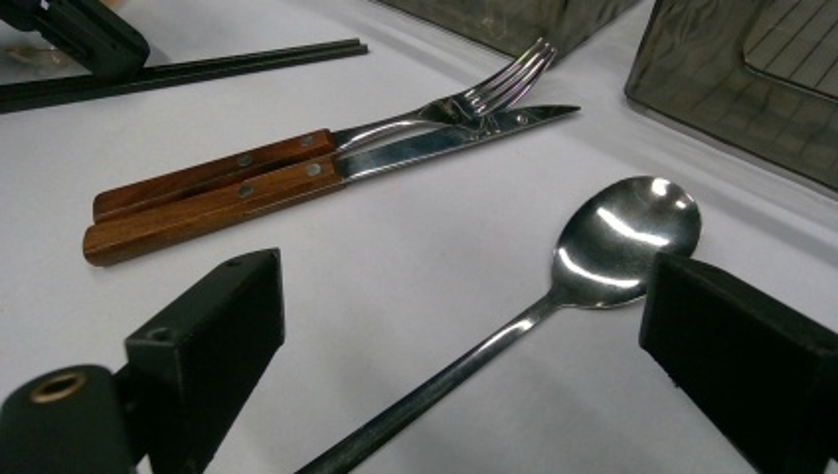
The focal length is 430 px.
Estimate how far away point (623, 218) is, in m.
0.134
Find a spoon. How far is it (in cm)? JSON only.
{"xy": [639, 222], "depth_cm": 13.3}
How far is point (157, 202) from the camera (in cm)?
16.5
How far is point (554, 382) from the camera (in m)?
0.122
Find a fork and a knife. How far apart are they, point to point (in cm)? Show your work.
Fork: pixel (485, 99), depth: about 19.3 cm
Knife: pixel (127, 236), depth: about 15.5 cm
Offset in the image plane: about 15.0 cm
Depth offset = 19.3 - 15.5 = 3.8 cm
Total distance = sqrt(offset in the image plane^2 + depth offset^2) = sqrt(15.0^2 + 3.8^2) = 15.5 cm
